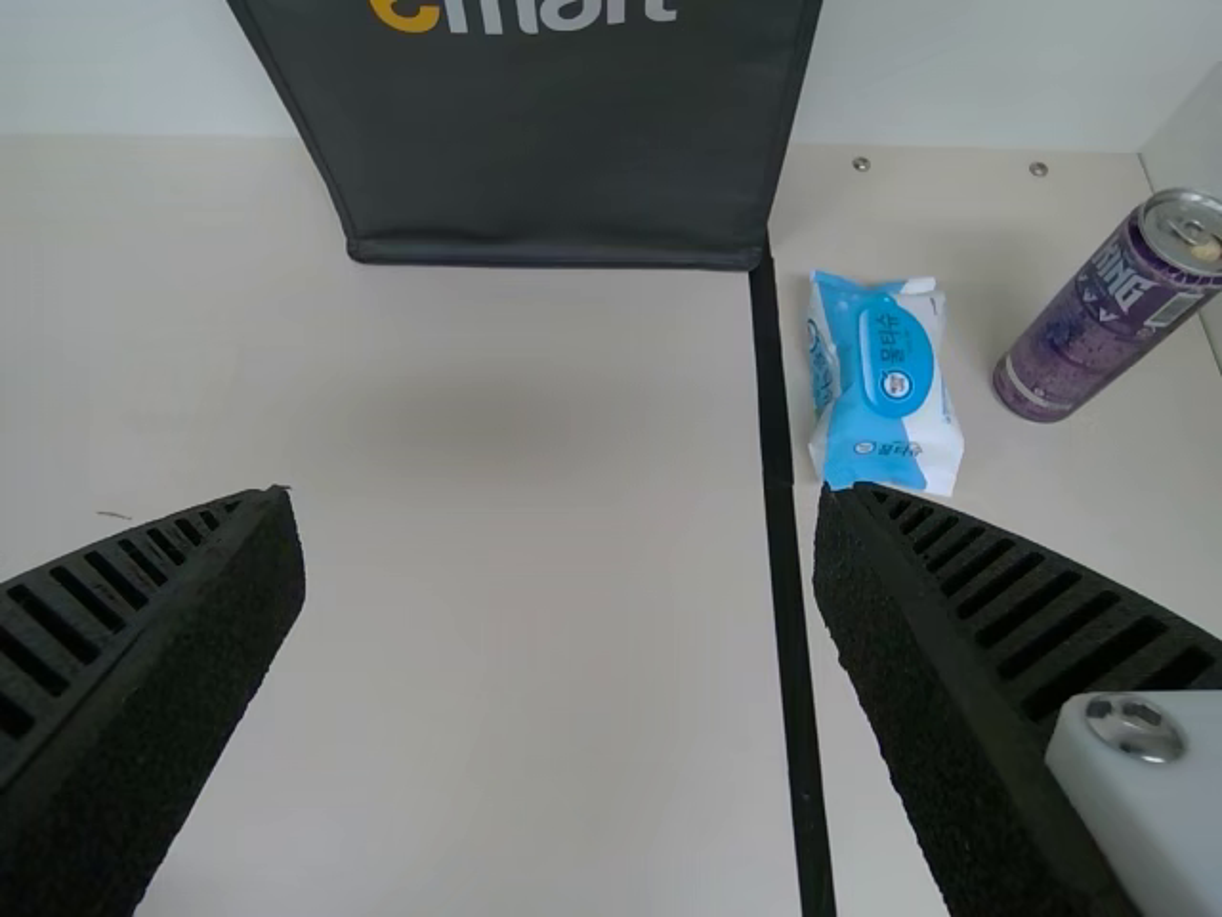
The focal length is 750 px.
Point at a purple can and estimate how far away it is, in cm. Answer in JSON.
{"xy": [1112, 308], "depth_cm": 39.2}
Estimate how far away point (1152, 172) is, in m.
0.587
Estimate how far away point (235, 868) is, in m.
0.378
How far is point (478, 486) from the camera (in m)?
0.469
